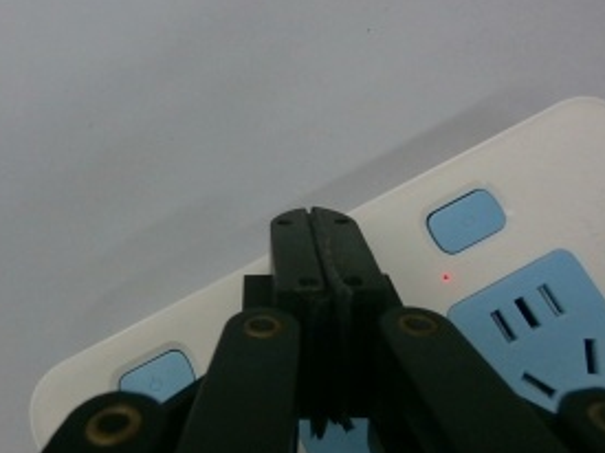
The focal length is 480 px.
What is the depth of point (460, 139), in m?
0.152
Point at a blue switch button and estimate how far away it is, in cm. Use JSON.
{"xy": [469, 221], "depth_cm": 11.6}
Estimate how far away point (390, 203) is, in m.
0.119
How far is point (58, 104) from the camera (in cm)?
16.6
